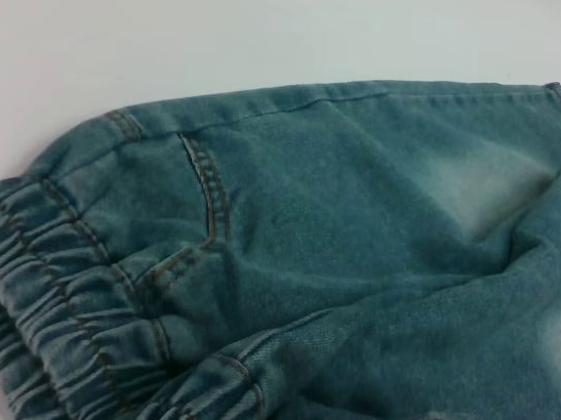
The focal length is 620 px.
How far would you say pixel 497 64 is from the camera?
0.537 m

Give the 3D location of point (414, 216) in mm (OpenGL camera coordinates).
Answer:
(75, -4, -352)

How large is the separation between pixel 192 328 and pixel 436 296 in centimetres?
13.0

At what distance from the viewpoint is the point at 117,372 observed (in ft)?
0.743

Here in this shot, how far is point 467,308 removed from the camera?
31.2 centimetres

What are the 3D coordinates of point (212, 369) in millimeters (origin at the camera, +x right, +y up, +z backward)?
(-26, -61, -238)

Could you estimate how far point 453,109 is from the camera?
0.450m

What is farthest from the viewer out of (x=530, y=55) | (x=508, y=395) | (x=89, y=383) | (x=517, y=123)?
(x=530, y=55)

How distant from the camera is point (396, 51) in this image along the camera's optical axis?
47.4 cm

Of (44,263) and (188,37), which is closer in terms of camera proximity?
(44,263)

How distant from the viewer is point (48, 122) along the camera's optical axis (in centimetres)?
29.0

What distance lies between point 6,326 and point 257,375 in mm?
95

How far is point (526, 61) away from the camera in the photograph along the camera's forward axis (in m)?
0.566

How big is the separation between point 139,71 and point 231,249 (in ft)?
0.392

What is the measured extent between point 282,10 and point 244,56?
7.3 cm

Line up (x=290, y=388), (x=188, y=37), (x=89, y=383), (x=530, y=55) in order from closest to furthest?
(x=89, y=383), (x=290, y=388), (x=188, y=37), (x=530, y=55)

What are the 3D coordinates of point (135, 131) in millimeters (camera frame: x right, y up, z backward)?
(-69, 38, -300)

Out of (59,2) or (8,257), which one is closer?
(8,257)

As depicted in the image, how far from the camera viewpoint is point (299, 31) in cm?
43.3

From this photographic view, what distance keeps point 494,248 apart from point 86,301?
0.214 metres

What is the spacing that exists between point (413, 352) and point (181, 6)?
249mm

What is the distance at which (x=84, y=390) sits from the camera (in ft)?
0.717

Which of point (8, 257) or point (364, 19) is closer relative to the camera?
point (8, 257)
